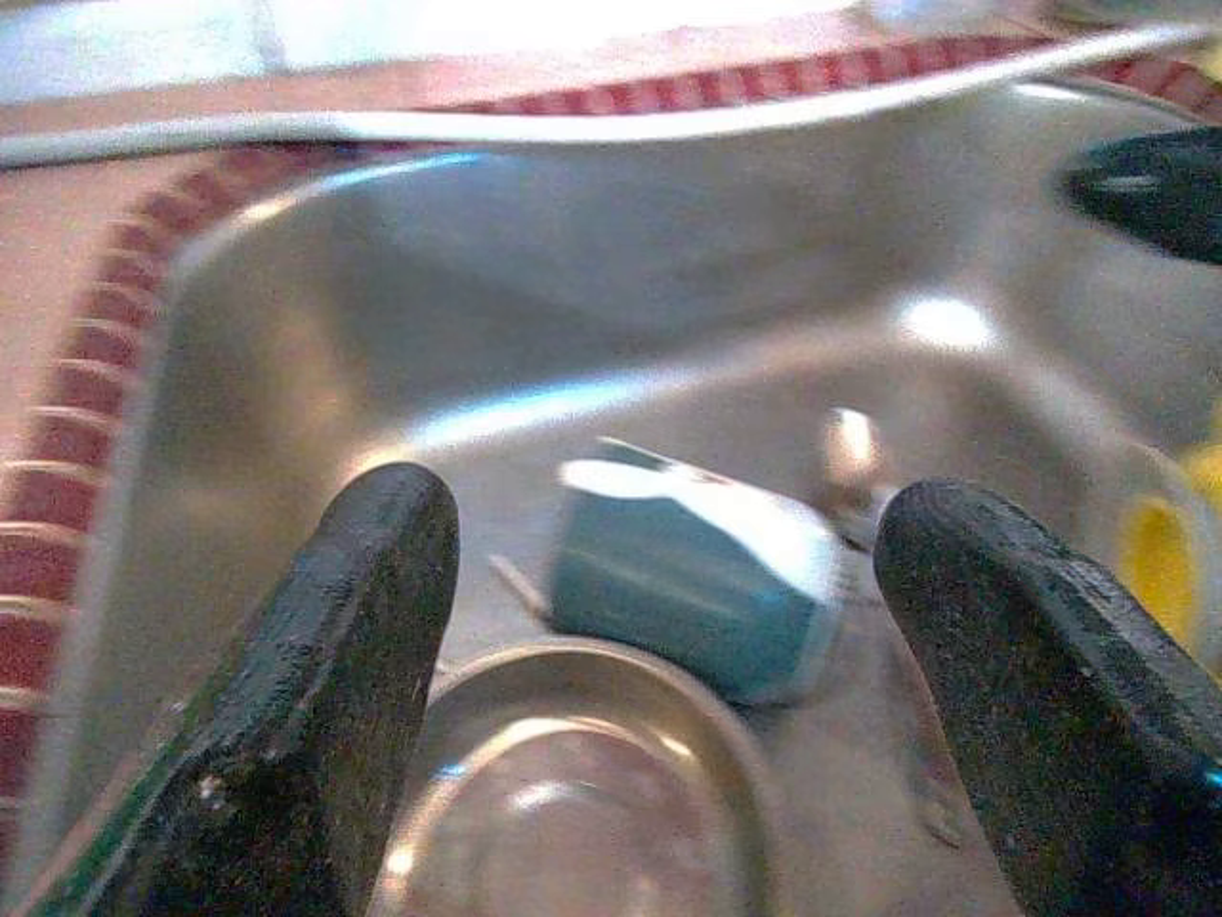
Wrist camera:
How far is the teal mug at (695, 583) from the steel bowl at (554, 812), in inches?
approx. 3.4in
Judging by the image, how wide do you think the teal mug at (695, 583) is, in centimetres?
approx. 6.7cm
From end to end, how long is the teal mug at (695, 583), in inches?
approx. 3.9in
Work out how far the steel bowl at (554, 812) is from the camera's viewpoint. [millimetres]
approx. 249mm
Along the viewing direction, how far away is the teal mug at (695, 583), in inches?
approx. 10.1in
